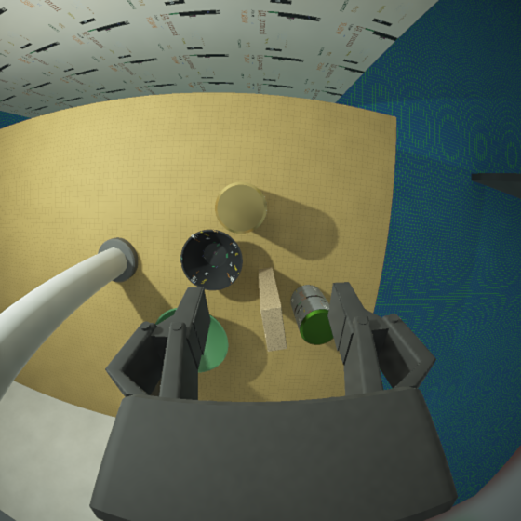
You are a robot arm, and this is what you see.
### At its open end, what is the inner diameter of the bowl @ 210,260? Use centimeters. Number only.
10

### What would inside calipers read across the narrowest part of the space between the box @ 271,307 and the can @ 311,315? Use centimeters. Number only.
3

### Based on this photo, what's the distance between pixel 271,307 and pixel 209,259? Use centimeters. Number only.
20

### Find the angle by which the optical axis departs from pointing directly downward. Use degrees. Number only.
14

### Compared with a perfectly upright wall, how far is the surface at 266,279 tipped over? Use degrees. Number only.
0

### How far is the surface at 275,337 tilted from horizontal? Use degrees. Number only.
0

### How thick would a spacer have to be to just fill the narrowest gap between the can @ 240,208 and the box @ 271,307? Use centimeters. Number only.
9

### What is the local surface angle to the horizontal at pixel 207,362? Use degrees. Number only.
63

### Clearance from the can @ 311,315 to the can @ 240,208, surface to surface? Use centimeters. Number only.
15

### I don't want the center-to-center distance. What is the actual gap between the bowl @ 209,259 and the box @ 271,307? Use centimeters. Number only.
3

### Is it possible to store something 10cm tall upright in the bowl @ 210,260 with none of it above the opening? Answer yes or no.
No

